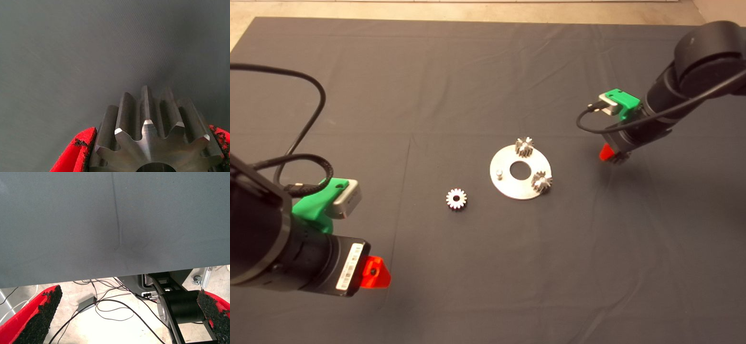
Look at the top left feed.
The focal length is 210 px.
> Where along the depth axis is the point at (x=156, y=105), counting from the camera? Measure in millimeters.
82 millimeters.
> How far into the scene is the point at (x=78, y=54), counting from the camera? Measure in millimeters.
154 millimeters.
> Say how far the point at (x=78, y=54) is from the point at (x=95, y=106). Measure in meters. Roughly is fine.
0.04 meters.
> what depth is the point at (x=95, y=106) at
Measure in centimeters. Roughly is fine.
17 centimeters.
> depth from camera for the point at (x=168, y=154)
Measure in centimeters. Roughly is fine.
7 centimeters.
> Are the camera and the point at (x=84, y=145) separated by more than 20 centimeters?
No.
